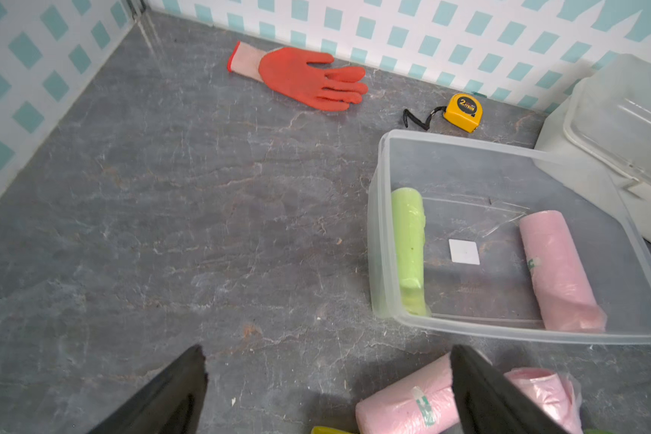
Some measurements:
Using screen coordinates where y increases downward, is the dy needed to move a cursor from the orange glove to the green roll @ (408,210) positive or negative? positive
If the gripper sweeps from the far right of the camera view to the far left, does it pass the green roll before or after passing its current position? before
